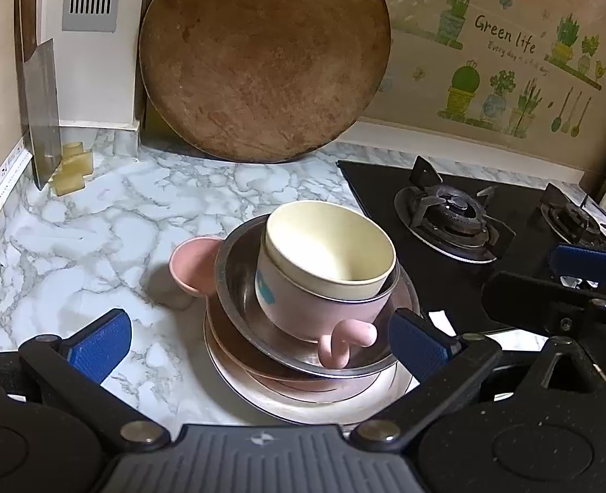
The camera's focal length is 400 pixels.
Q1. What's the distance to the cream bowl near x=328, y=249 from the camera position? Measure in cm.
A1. 37.9

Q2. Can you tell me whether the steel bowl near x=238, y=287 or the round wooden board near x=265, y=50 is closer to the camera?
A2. steel bowl

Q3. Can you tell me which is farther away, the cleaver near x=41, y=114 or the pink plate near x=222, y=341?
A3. cleaver

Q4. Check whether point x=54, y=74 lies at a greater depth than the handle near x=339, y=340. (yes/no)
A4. Yes

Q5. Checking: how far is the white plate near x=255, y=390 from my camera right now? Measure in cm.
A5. 31.7

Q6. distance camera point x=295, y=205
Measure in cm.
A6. 36.8

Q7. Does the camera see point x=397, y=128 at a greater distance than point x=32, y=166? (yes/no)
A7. Yes

